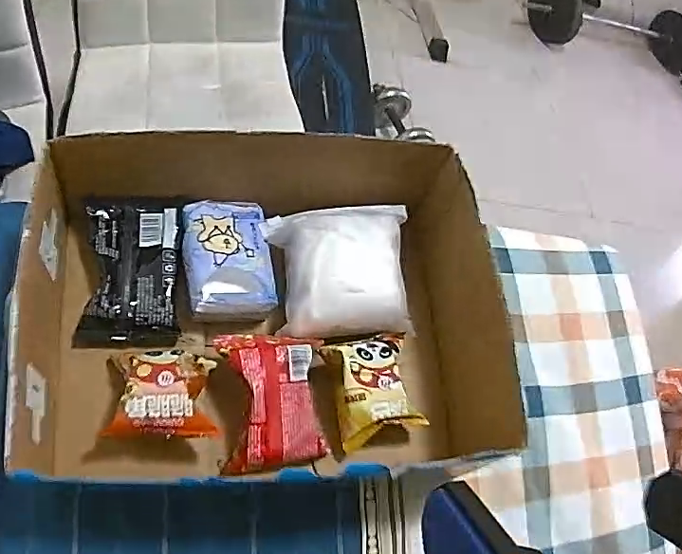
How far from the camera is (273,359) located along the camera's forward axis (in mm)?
413

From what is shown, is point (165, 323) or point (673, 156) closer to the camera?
point (165, 323)

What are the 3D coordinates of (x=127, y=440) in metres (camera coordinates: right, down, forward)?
(-0.154, 0.121, 0.397)

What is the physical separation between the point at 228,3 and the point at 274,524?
913 mm

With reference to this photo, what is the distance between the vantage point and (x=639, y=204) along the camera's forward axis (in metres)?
1.819

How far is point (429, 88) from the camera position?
1763 mm

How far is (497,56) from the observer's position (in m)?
1.968

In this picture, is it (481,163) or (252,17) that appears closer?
(252,17)

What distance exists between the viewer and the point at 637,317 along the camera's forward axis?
596mm

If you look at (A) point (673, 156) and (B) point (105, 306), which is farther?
(A) point (673, 156)

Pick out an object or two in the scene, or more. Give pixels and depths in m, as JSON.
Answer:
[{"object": "cardboard box", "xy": [490, 318], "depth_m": 0.426}]

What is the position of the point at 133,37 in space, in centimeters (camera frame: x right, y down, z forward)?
(-36.7, -46.0, 98.5)

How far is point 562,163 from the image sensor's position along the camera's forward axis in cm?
177.9

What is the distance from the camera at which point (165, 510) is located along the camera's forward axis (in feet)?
1.265

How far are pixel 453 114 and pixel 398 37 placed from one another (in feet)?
1.173

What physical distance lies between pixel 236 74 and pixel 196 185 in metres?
0.638

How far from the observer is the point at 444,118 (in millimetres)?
1711

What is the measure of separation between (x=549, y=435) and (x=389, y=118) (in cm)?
121.1
